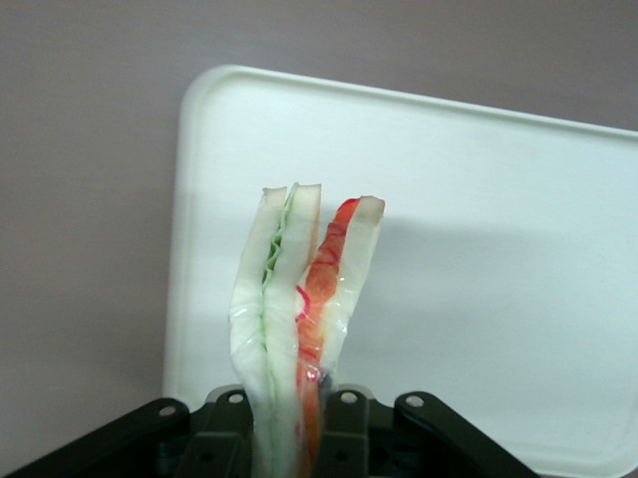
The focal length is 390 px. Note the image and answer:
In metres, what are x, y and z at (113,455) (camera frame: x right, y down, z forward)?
(-0.050, 0.051, 0.093)

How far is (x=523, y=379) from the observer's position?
0.298 m

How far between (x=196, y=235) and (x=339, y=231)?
155mm

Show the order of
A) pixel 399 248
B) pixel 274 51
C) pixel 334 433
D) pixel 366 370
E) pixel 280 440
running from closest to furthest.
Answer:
pixel 334 433 < pixel 280 440 < pixel 274 51 < pixel 399 248 < pixel 366 370

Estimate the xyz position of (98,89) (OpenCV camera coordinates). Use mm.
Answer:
(-145, -100, 248)

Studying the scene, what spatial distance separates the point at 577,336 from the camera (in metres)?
0.290

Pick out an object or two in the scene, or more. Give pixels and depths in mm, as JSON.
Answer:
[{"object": "sandwich", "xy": [300, 300], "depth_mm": 136}, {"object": "tray", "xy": [478, 250], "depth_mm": 274}]

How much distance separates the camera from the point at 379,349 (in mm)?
291

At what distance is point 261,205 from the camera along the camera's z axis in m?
0.154

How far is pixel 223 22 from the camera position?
240 mm

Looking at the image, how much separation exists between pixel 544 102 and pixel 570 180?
0.186 ft

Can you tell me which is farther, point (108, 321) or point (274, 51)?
point (108, 321)

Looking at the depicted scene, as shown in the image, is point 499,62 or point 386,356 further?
point 386,356

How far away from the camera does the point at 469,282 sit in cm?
27.9

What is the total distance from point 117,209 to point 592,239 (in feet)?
1.098

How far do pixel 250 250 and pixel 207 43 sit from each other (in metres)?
0.169

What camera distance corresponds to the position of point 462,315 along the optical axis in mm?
285

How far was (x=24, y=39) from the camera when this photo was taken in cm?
24.1
